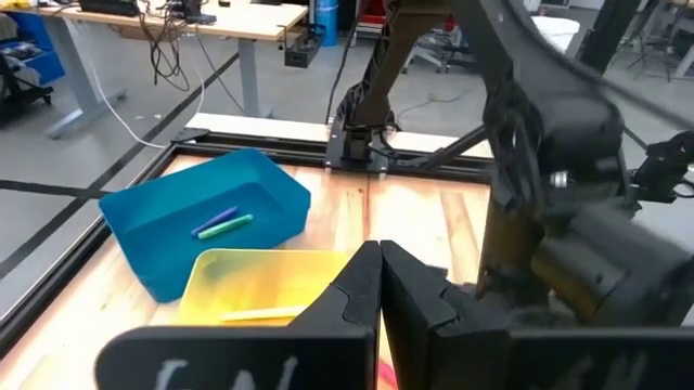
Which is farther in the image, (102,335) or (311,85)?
(311,85)

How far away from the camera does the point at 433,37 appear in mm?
3983

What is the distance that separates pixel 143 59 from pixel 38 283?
151.66 inches

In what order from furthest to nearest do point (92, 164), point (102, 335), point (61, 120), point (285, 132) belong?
point (61, 120) > point (92, 164) > point (285, 132) > point (102, 335)

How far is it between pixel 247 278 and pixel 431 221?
320 millimetres

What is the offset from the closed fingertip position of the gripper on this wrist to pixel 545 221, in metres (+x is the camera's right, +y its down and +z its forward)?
(0.118, -0.004, 0.118)

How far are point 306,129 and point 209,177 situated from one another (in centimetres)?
28.3

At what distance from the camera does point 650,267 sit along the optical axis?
18.4 cm

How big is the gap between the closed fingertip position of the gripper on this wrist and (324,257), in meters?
0.350

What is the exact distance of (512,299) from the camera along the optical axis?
28.9cm

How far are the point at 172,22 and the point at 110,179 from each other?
976 mm

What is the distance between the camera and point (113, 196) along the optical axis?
0.507m

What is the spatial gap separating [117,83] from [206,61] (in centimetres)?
82.0

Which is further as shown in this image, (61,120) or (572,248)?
(61,120)

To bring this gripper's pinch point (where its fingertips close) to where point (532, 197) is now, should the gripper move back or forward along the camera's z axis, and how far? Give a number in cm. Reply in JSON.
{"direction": "forward", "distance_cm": 12.0}

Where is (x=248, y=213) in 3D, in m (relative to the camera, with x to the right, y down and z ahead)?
(-0.170, 0.026, 0.592)

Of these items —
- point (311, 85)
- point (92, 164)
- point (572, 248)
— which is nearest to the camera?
point (572, 248)

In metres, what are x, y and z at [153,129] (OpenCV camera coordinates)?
(-1.430, -0.502, 2.538)

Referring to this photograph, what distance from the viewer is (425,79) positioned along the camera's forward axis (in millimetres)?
3659

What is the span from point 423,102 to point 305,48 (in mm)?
1489

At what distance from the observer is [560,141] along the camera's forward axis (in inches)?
8.74

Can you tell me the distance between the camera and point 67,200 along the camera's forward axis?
1.865 m

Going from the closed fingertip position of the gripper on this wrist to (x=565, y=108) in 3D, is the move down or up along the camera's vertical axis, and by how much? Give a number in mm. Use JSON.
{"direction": "up", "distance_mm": 77}

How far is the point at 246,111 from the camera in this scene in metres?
2.492

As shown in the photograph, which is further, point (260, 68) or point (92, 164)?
point (260, 68)

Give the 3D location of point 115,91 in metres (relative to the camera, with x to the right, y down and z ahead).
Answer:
(-1.992, -0.909, 2.952)

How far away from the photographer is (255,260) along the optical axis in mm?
451
